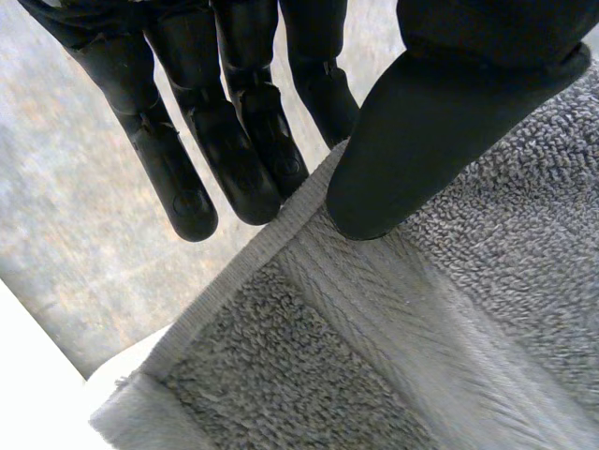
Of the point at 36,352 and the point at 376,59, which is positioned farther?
the point at 376,59

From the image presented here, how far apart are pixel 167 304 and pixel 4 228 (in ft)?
0.906

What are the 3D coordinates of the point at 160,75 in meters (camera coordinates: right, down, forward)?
(-0.221, -0.241, 0.578)

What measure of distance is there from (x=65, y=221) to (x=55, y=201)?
0.035 metres

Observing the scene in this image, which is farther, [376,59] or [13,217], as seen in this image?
[376,59]

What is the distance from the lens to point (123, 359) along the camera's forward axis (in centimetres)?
63.4

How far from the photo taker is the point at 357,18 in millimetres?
665

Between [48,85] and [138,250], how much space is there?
283mm

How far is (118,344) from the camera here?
2.153ft

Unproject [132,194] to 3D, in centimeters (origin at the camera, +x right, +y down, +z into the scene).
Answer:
(-27.9, -5.6, 60.9)

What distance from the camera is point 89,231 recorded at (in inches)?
23.61

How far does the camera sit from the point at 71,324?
0.624 metres

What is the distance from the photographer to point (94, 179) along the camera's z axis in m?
0.585

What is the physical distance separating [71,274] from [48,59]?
331 mm

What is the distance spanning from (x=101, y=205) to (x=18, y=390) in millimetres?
281

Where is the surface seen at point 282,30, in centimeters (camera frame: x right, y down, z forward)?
(-3.1, -33.8, 62.6)

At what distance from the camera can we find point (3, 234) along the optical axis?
56.2 cm

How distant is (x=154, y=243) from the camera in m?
0.638

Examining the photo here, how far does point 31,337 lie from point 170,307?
210 mm

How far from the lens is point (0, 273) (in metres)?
0.573
